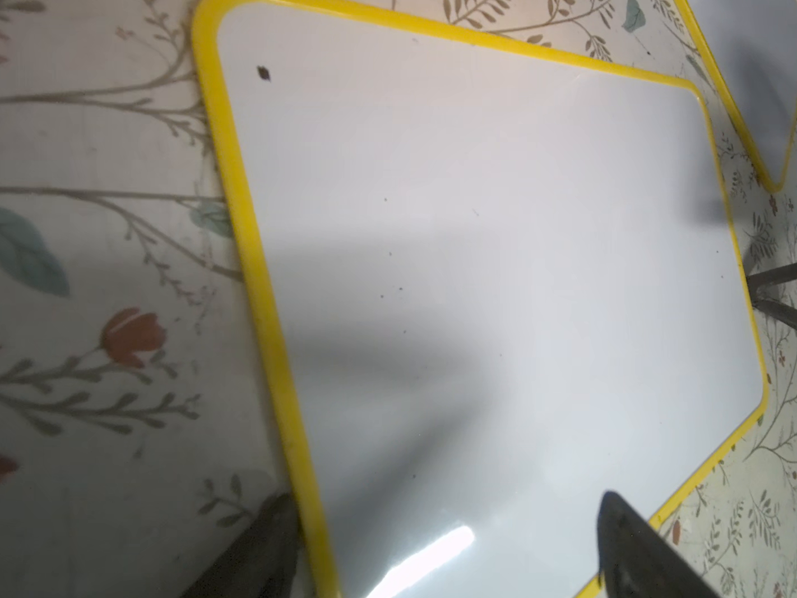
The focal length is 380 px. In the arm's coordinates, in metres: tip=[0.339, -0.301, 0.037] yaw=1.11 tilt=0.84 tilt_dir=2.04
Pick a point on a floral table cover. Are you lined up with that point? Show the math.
Floral table cover: pixel (96, 456)
Where the gripper would land if lowered vertically: (402, 488)
Offset right in the image ≈ -0.072 m
Offset up in the image ≈ 0.017 m
Image right, in the arm's axes = (cos(yaw), sin(yaw)) = (cos(1.11), sin(1.11)) = (0.445, 0.896)
Image up, in the arm's axes = (-sin(yaw), cos(yaw)) = (-0.896, 0.445)
Move = offset right × image right + offset up × image up = -0.072 × (0.445, 0.896) + 0.017 × (-0.896, 0.445) = (-0.047, -0.057) m
Goal = tip + move = (0.339, -0.301) + (-0.047, -0.057) = (0.292, -0.358) m
Distance to move = √((-0.047)² + (-0.057)²) = 0.074 m
Lined up (within 0.02 m)? 0.074 ≥ 0.02, so no
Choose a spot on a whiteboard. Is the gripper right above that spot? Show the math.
Whiteboard: pixel (477, 197)
Where the gripper would land if lowered vertically: (402, 488)
Offset right in the image ≈ 0.029 m
Offset up in the image ≈ 0.094 m
Image right, in the arm's axes = (cos(yaw), sin(yaw)) = (cos(1.11), sin(1.11)) = (0.445, 0.896)
Image up, in the arm's axes = (-sin(yaw), cos(yaw)) = (-0.896, 0.445)
Move = offset right × image right + offset up × image up = 0.029 × (0.445, 0.896) + 0.094 × (-0.896, 0.445) = (-0.071, 0.068) m
Goal = tip + move = (0.339, -0.301) + (-0.071, 0.068) = (0.268, -0.233) m
Distance to move = √((-0.071)² + 0.068²) = 0.098 m
Lined up (within 0.02 m)? 0.098 ≥ 0.02, so no
